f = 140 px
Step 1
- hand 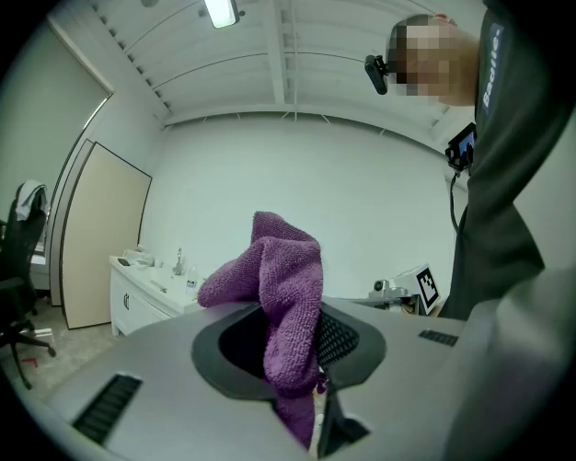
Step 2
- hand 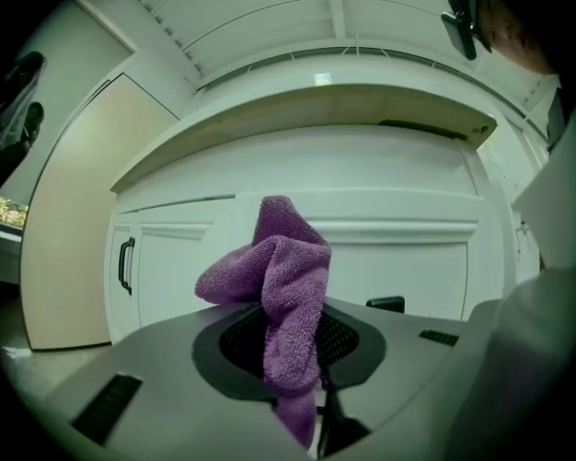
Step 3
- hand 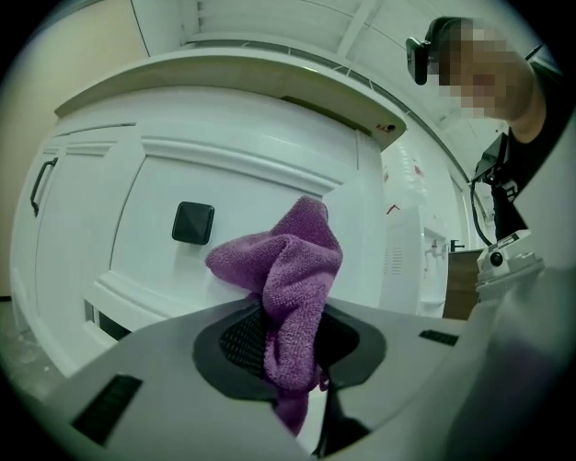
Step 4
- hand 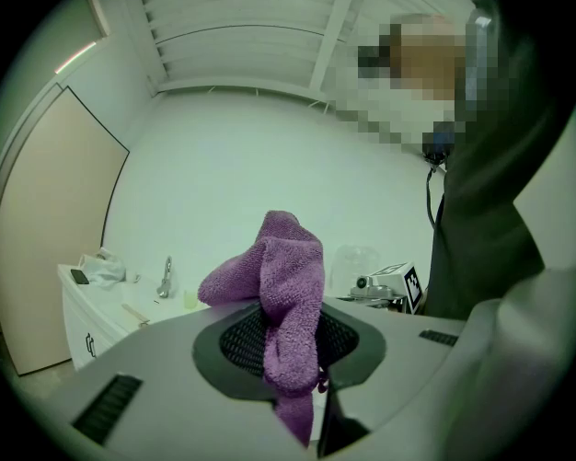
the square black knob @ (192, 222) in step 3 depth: 90 millimeters.
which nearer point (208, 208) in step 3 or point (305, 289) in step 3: Point (305, 289) in step 3.
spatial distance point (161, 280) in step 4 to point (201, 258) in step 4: 329 millimeters.
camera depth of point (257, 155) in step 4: 980 millimeters.
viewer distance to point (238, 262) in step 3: 87 millimeters.
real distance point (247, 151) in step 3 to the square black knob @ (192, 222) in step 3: 82 millimeters.
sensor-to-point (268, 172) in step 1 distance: 1293 millimeters.
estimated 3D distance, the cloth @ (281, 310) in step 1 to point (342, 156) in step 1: 1561 millimeters.
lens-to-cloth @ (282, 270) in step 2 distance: 76 millimeters.
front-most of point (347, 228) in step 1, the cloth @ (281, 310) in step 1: The cloth @ (281, 310) in step 1.
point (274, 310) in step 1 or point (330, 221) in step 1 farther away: Point (330, 221) in step 1.
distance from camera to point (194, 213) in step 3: 91 millimeters.
